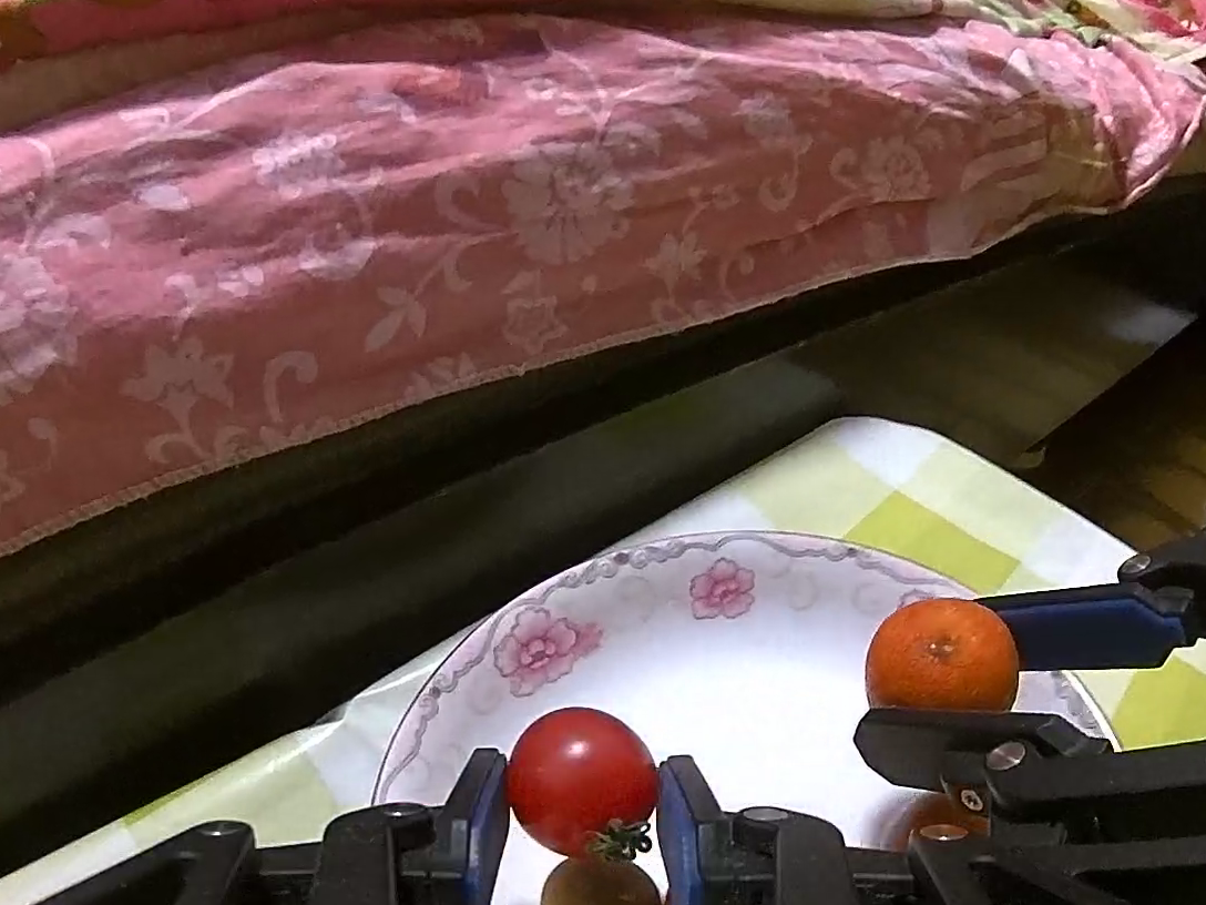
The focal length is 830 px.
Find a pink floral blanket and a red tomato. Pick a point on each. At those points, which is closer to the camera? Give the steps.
Pink floral blanket: pixel (600, 112), depth ≈ 22.2 cm
Red tomato: pixel (581, 782), depth ≈ 14.4 cm
Depths: 14.4 < 22.2
Closer: red tomato
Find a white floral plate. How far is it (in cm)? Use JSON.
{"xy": [729, 648], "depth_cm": 23.3}
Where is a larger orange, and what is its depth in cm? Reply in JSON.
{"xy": [932, 652], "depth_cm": 15.6}
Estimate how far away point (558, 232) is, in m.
0.225
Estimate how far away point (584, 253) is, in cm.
23.5
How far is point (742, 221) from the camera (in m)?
0.265
